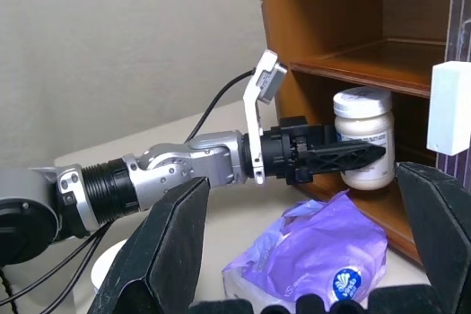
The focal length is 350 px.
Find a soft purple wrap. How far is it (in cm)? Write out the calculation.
Location: (323, 249)
Edge pixels: (223, 276), (386, 238)
Apparent size = sqrt((386 - 223)**2 + (276 - 238)**2) = 167 px
Physical size ~ 13.8 cm
Distance = focal length * physical size / apparent size = 350 * 13.8 / 167 = 28.9 cm
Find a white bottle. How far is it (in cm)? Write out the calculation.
Location: (365, 118)
Edge pixels: (342, 140), (393, 136)
Apparent size = sqrt((393 - 342)**2 + (140 - 136)**2) = 51 px
Physical size ~ 5.0 cm
Distance = focal length * physical size / apparent size = 350 * 5.0 / 51 = 34.3 cm
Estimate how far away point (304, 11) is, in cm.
41.0
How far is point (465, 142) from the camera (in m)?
0.240
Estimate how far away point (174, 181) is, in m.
0.313
